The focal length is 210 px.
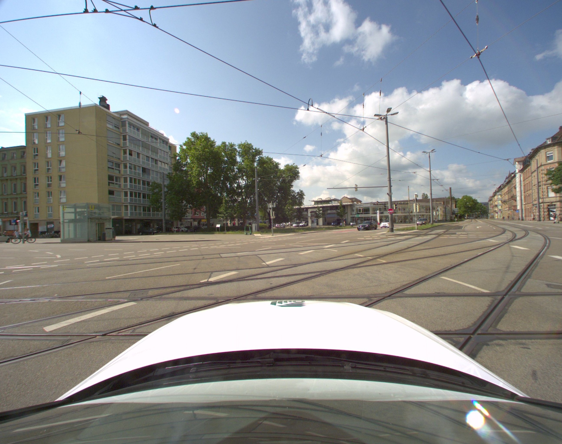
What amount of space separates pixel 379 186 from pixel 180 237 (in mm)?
26700

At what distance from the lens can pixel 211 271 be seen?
6.90 m

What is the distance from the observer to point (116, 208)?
39903 millimetres

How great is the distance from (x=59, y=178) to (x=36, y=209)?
7.72 metres

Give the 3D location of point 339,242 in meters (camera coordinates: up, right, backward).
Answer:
(-1.54, 3.85, -14.94)

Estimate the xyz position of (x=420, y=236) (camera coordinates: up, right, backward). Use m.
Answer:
(-1.31, 11.55, -17.95)

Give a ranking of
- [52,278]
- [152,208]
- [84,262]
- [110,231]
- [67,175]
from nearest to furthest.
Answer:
[52,278]
[84,262]
[110,231]
[67,175]
[152,208]

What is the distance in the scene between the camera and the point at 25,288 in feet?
18.4

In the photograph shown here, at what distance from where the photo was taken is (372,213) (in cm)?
7170

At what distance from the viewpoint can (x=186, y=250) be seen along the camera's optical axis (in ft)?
42.2

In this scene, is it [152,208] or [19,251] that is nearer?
[19,251]

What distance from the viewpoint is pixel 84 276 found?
6.86m

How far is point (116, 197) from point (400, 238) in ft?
156

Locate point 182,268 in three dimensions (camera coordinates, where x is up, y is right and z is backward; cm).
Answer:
(-170, -372, -766)

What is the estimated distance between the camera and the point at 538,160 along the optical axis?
4545cm

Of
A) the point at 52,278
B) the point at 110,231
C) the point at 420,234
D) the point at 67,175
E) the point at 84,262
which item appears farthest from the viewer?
the point at 67,175

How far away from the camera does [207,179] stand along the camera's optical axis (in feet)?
141

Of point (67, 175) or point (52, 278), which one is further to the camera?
point (67, 175)

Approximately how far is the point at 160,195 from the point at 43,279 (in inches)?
1469

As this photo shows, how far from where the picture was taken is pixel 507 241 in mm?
12407

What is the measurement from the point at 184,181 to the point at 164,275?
40467 mm

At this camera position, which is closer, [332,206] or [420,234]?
[420,234]

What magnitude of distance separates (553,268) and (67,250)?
24.7 m
